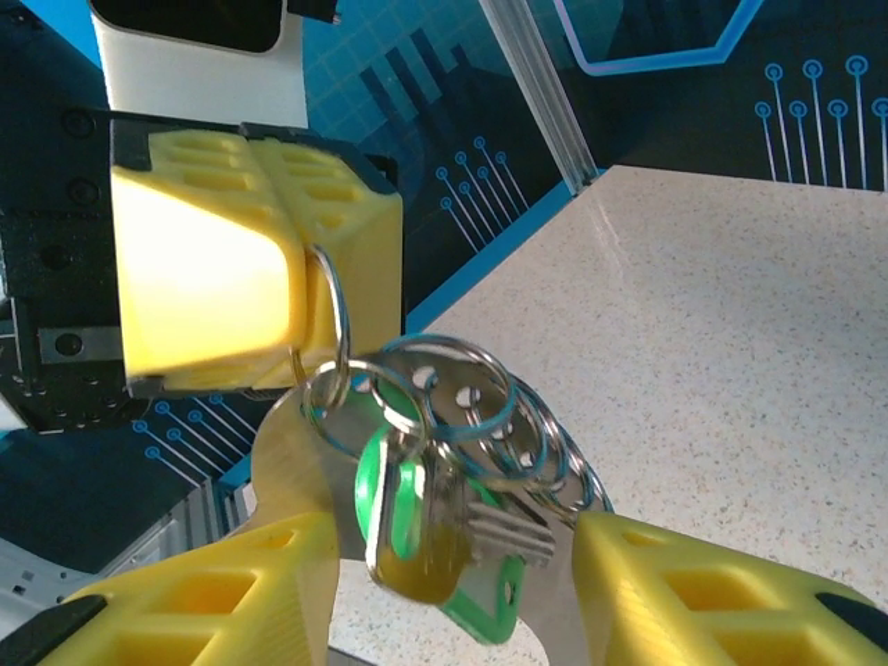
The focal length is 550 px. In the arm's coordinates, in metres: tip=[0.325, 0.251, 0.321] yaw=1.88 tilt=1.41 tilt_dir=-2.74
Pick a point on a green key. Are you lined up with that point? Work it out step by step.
Green key: at (396, 507)
Going straight down, the gripper lands at: (454, 540)
Gap right in the picture ≈ -0.001 m
Gap up in the picture ≈ -0.003 m
Picture right, in the arm's axes = (cos(yaw), sin(yaw)) = (cos(1.88), sin(1.88)) = (-0.304, 0.953)
Picture up, in the arm's axes = (-sin(yaw), cos(yaw)) = (-0.953, -0.304)
Move = gap right · picture right + gap up · picture up = -0.001 · (-0.304, 0.953) + (-0.003) · (-0.953, -0.304) = (0.003, 0.000) m
Goal = tip + move = (0.325, 0.251) + (0.003, 0.000) = (0.328, 0.251) m
Length of the move = √(0.003² + 0.000²) = 0.003 m
Lined up (within 0.02 m)? 0.003 < 0.02, so yes
